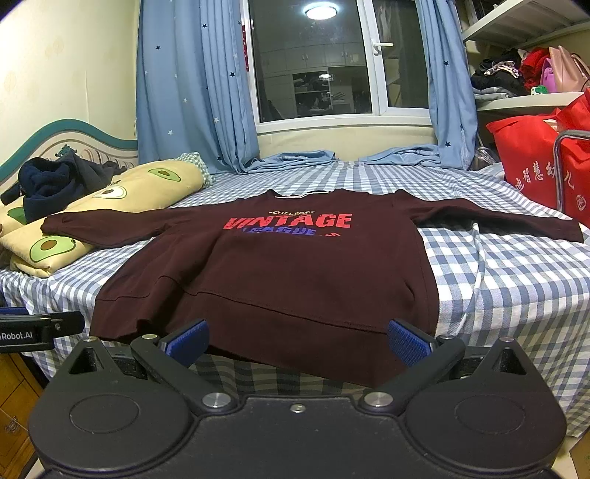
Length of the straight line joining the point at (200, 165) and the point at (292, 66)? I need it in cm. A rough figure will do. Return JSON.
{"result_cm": 100}

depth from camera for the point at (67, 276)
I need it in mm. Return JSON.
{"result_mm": 410}

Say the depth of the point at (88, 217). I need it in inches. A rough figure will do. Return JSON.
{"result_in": 23}

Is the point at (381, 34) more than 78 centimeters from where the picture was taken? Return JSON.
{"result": true}

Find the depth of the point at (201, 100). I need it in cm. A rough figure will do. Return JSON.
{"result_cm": 149}

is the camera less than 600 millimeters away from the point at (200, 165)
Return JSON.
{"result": false}

